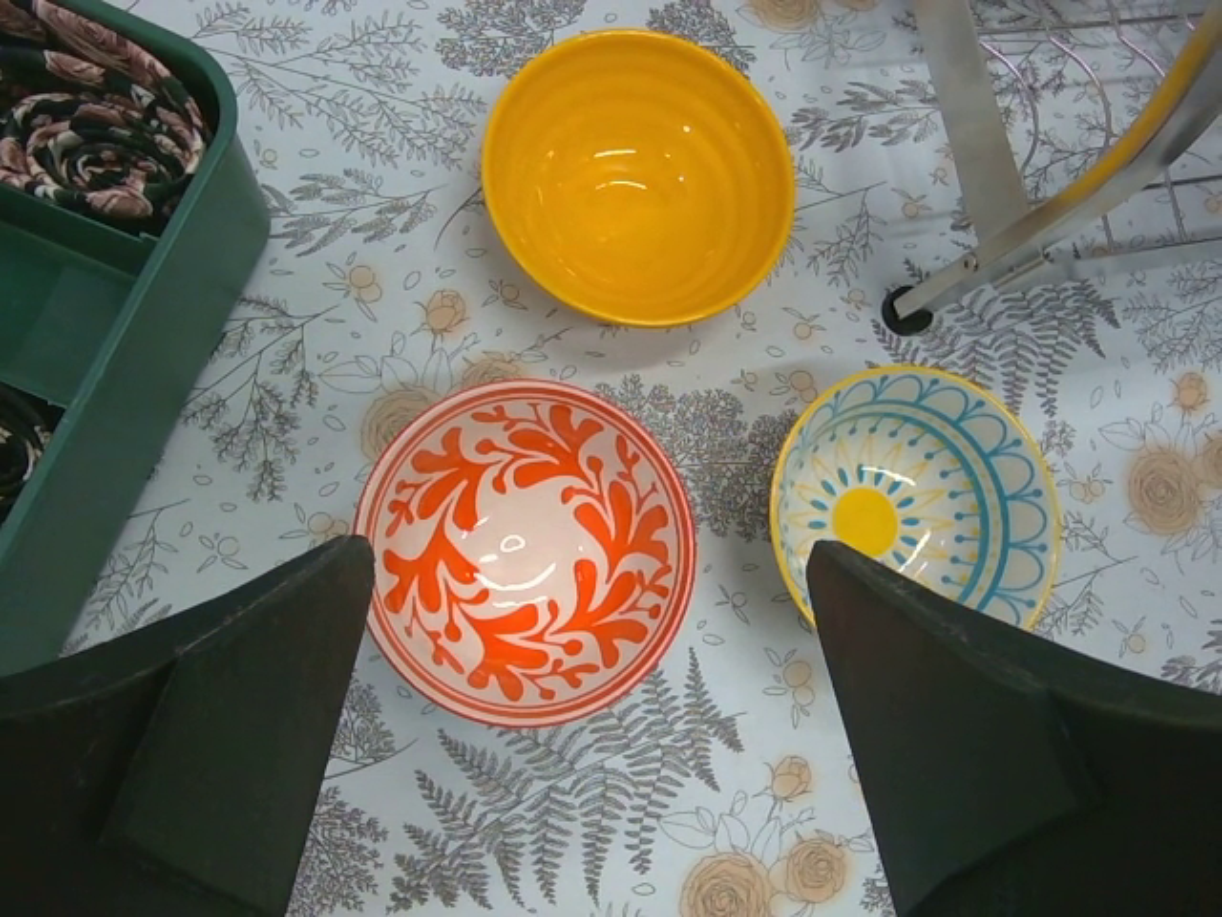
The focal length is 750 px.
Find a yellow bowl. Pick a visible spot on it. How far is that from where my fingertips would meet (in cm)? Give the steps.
Where the fingertips would meet: at (589, 556), depth ≈ 14.9 cm
Yellow bowl: at (638, 170), depth ≈ 33.1 cm
Ahead = object depth − fingertip depth = 33.1 − 14.9 = 18.2 cm
Right of the fingertips ≈ 2.0 cm
Down from the fingertips ≈ -14.8 cm
Distance = √(ahead² + right² + down²) = √(18.2² + 2.0² + (-14.8)²) = 23.5 cm
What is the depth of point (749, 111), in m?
0.31
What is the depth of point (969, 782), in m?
0.09
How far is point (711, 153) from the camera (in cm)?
32.4
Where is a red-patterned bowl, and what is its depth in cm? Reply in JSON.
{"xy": [524, 514], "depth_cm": 29.3}
